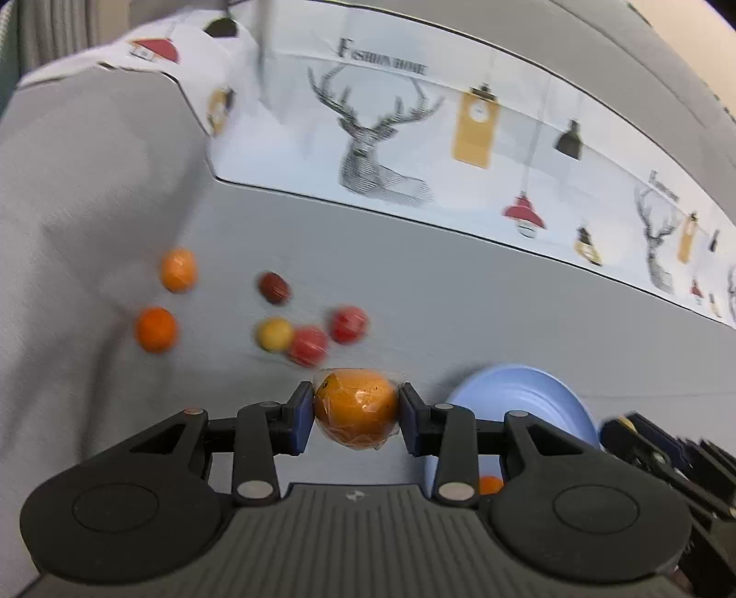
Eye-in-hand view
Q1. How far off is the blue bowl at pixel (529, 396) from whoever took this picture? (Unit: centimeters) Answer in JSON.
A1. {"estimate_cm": 29.4}

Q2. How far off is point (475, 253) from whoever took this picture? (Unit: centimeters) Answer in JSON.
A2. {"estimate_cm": 40.1}

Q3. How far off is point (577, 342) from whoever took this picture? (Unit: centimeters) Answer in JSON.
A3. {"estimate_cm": 36.0}

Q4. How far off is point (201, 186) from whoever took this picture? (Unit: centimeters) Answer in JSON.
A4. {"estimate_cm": 32.7}

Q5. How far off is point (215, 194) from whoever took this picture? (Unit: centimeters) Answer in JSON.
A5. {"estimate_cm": 34.7}

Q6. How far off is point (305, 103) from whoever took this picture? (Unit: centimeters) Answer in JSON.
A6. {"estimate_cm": 41.1}

